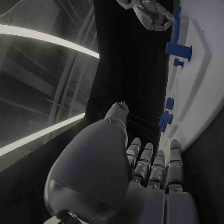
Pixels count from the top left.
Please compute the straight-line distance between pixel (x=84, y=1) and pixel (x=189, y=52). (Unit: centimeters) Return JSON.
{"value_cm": 370.1}
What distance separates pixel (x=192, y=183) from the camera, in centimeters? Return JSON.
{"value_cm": 7.8}
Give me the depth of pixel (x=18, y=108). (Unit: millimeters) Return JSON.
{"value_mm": 1621}
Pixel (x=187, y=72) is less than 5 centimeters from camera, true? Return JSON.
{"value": false}
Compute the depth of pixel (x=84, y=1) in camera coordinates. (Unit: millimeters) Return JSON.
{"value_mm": 2530}
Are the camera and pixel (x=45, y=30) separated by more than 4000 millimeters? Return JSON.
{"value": false}
